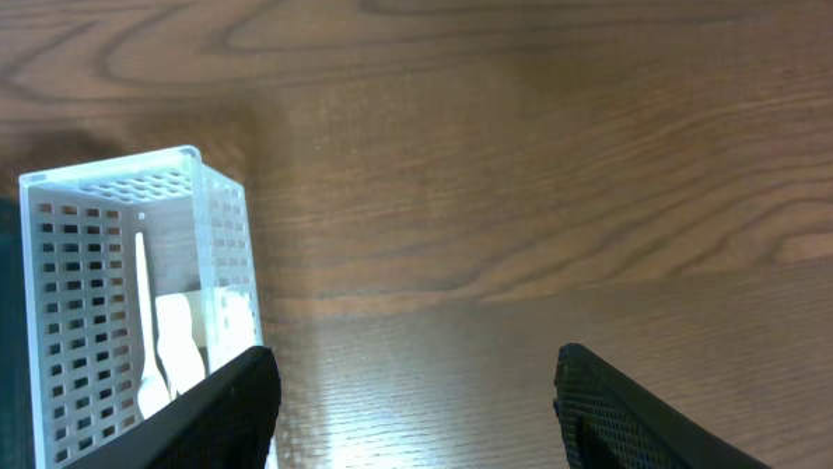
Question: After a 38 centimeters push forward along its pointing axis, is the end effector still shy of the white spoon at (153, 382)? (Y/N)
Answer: N

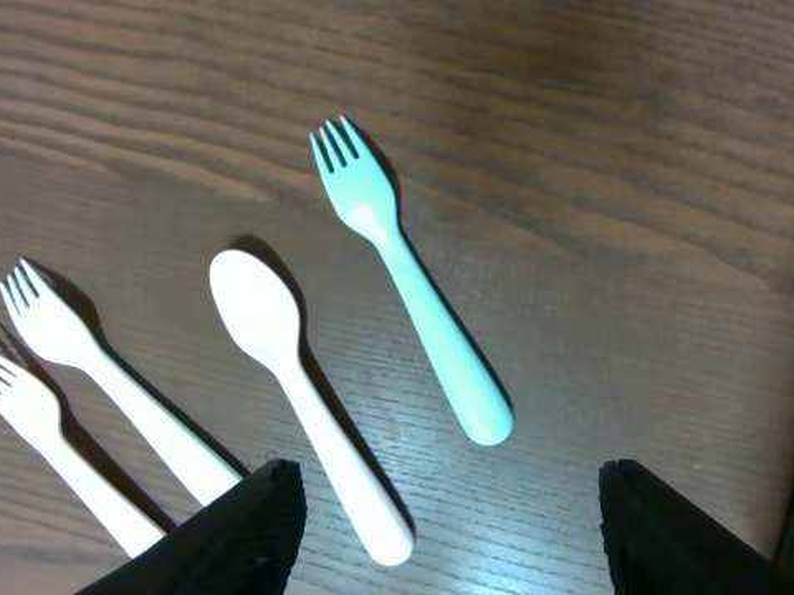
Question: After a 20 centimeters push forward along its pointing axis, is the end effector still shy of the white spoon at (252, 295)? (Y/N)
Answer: N

